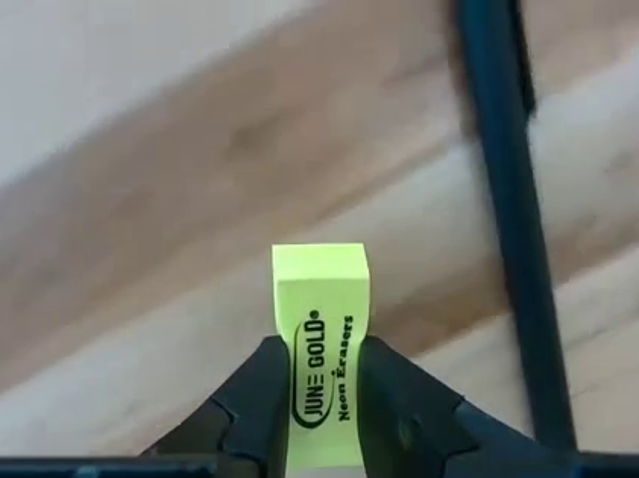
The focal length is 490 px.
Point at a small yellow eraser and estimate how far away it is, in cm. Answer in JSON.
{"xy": [322, 337], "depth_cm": 9.7}
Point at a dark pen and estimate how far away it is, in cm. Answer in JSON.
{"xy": [519, 228], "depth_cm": 11.6}
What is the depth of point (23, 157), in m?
0.114
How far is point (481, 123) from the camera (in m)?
0.111
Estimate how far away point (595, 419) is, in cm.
13.5
